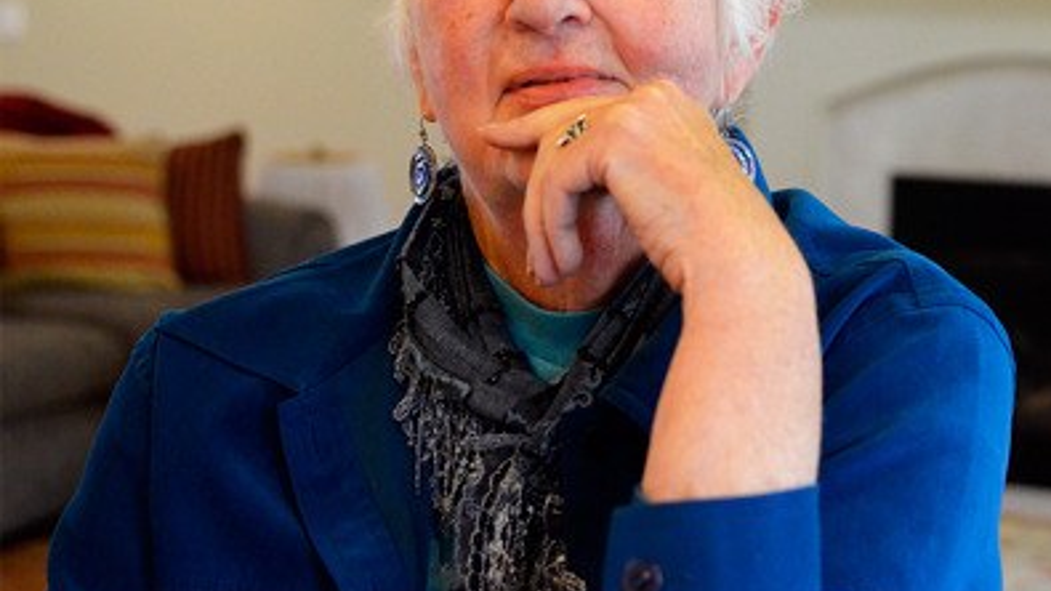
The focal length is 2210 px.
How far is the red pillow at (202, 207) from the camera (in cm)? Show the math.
Edges: (206, 137), (211, 287)
Actual span ≈ 35.9 cm
Span in the image = sqrt((211 - 206)^2 + (287 - 137)^2) = 150 px
Distance = focal length * actual span / span in the image = 2210 * 35.9 / 150 = 528.9 cm
